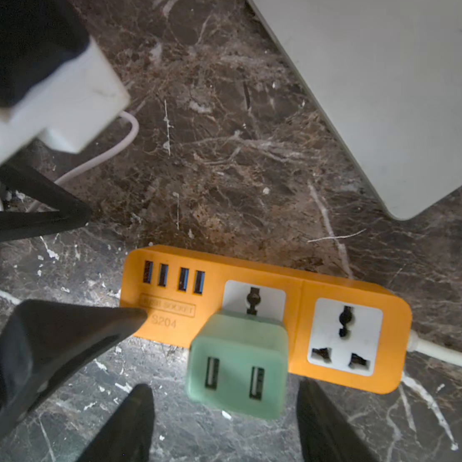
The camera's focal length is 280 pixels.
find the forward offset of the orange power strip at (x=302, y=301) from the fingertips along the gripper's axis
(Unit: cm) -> 5.8 cm
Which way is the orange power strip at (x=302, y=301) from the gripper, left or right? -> right
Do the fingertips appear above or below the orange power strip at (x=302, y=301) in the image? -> below
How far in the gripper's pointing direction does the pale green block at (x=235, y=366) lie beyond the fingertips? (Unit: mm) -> 16 mm
